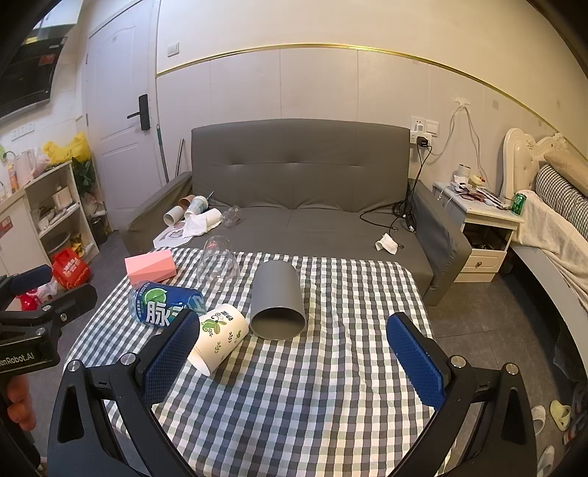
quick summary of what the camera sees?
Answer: A room with a sofa against the wall, a checked tablecloth in front holding a few cups and other items, and black gripper fingers with blue pads in the foreground.
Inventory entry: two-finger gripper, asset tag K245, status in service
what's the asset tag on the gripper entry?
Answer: The asset tag is K245.
What's the camera's distance to the point @ (150,268) (inches)? Number only.
Answer: 13.7
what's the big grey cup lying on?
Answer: It's lying on the checked tablecloth.
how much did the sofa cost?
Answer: Can't tell the price of the sofa from a photo.
